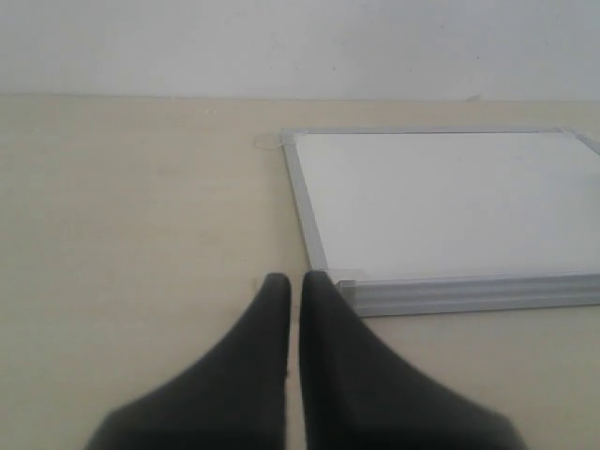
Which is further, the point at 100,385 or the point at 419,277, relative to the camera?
the point at 419,277

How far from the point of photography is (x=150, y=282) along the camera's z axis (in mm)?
364

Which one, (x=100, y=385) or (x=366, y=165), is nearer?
(x=100, y=385)

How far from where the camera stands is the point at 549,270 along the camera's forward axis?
40.1 centimetres

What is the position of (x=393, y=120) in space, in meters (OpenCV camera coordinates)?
(0.132, -0.116, 0.642)

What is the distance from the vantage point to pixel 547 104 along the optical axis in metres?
0.720

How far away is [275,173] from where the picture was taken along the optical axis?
1.672 feet

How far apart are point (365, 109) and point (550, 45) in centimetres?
28.2

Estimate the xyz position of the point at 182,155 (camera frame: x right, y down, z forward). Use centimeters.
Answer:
(-13.4, -5.7, 53.3)

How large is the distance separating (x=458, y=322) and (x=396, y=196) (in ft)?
0.548

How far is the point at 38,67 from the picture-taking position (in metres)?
0.612

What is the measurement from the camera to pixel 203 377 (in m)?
0.074

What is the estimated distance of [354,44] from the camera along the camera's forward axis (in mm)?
639

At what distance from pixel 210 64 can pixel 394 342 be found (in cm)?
46.2

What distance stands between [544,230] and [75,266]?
16.63 inches

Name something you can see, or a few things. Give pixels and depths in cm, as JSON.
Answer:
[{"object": "whiteboard", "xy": [441, 201], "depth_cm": 47.9}]

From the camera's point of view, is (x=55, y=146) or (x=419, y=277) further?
(x=55, y=146)

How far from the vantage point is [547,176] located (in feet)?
1.749
